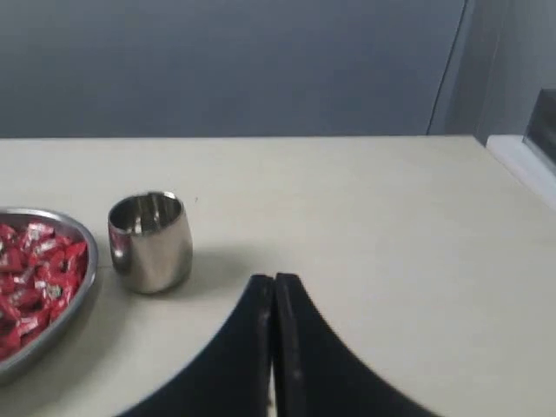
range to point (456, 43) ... 0.907 meters
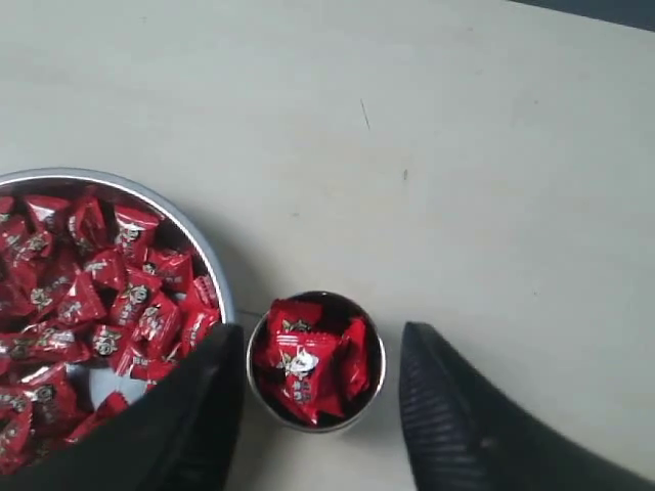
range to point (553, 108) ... 0.379 meters
